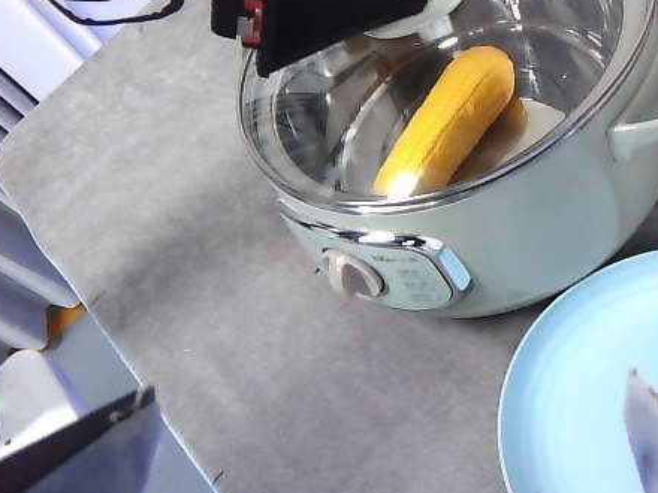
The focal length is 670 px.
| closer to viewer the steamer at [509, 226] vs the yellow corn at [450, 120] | steamer |
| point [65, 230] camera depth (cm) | 67.0 |
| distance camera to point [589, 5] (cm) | 38.4 |
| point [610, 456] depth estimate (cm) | 33.7 |
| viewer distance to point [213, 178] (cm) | 61.4 |
